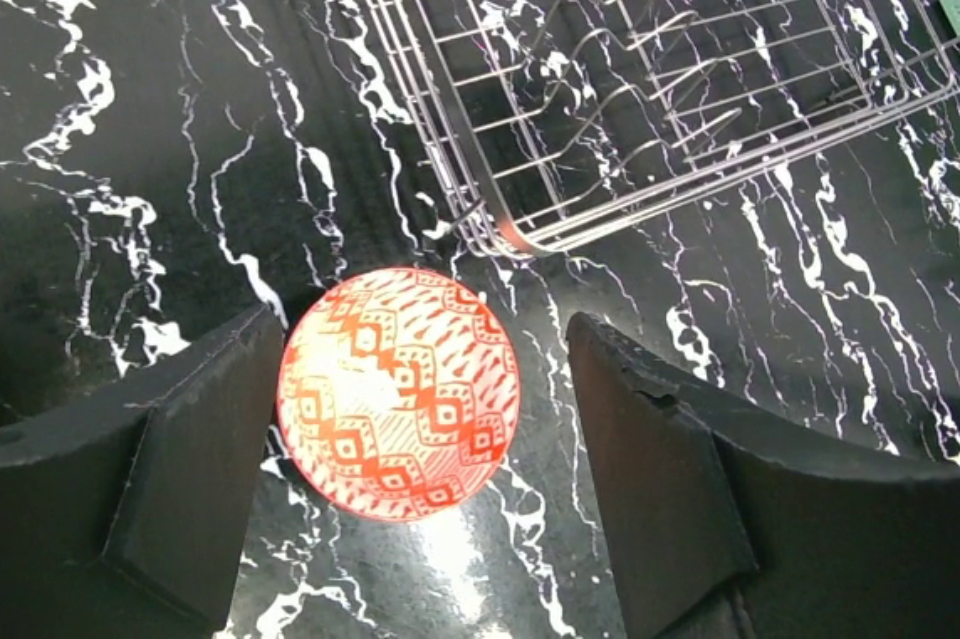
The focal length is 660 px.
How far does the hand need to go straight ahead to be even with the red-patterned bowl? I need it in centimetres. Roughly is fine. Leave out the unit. 6
